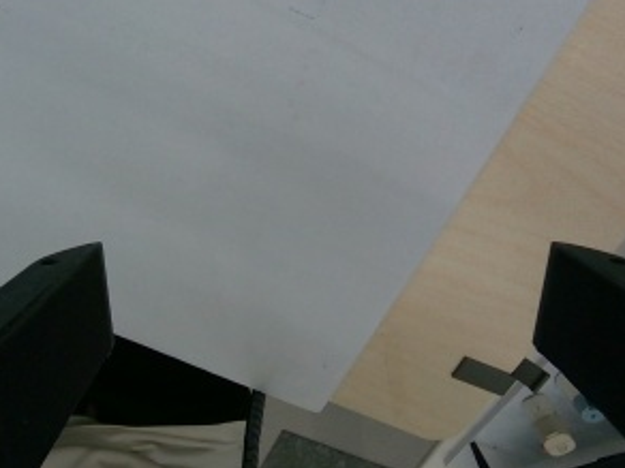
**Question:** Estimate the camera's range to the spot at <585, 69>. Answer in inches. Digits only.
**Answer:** 12.1

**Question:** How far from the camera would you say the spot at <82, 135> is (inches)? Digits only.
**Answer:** 11.8

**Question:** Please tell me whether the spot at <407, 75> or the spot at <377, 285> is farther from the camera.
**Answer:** spot at <377, 285>

